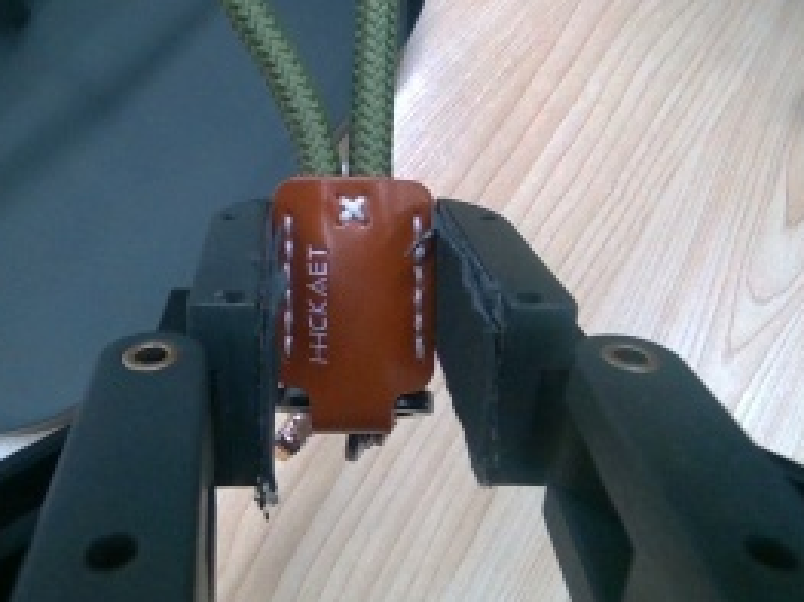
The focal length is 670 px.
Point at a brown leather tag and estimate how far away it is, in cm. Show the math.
Pixel: (353, 224)
Edges: (353, 178), (353, 432)
Apparent size = 432 − 178 = 254 px
Physical size ≈ 3.6 cm
Distance from the camera = focal length × physical size ÷ apparent size = 670 × 3.6 ÷ 254 = 9.5 cm
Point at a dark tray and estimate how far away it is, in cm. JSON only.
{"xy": [4, 166], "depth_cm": 26.2}
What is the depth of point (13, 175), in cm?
26.2
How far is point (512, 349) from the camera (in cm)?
7.8
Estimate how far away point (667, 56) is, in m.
0.315
